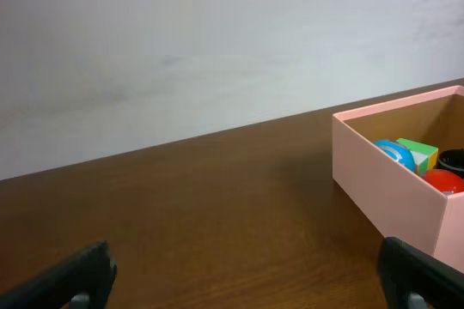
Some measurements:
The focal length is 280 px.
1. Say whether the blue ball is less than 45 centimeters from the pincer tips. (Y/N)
Y.
